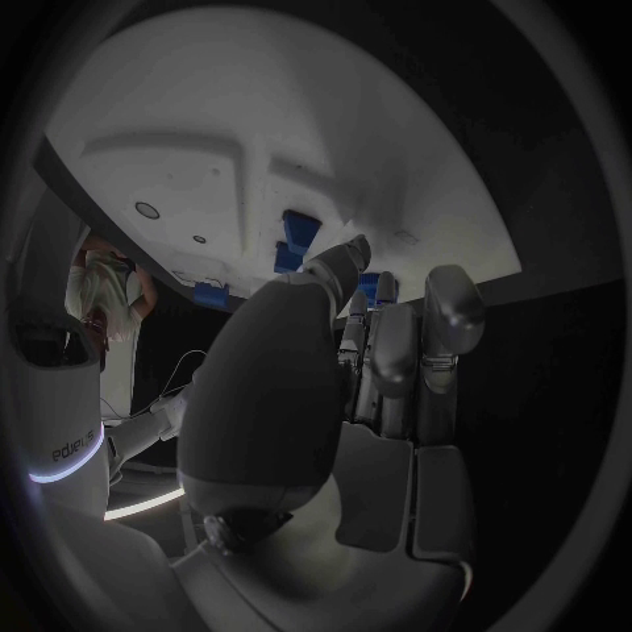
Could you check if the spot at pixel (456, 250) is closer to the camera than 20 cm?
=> Yes.
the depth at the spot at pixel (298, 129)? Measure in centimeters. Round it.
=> 6
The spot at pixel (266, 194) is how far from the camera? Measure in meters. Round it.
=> 0.09
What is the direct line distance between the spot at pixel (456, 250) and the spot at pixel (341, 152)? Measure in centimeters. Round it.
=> 11
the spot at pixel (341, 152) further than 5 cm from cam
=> Yes.
